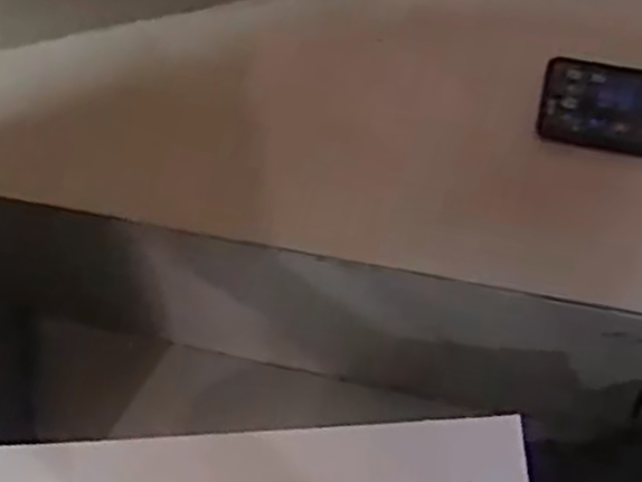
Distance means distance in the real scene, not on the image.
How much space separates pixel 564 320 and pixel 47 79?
1.374ft

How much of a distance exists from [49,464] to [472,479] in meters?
0.212

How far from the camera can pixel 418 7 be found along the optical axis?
72.7cm

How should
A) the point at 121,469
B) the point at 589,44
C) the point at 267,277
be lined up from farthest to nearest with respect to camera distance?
the point at 589,44 → the point at 267,277 → the point at 121,469

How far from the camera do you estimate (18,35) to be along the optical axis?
71.0cm

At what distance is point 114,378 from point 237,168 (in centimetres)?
20.5

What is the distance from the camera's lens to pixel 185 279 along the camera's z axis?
647mm

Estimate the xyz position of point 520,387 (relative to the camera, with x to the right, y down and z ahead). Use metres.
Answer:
(0.149, 0.109, 0.665)

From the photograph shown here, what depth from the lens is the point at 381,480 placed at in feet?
1.469

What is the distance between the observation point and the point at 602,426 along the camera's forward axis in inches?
26.30

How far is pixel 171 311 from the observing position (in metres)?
0.688

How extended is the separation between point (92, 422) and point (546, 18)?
18.94 inches

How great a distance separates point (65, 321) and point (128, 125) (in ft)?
0.604

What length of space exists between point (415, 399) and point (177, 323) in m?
0.198

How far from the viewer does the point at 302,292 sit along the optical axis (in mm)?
628

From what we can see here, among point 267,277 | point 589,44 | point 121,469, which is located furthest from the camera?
point 589,44

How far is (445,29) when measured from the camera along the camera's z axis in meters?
0.718

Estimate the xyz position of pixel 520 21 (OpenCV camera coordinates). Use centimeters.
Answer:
(15.9, -17.5, 71.2)

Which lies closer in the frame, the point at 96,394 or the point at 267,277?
the point at 267,277

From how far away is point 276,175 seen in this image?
2.167 ft

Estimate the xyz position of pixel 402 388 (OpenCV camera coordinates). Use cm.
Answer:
(6.3, 11.6, 69.4)

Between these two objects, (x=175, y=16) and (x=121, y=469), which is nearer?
(x=121, y=469)
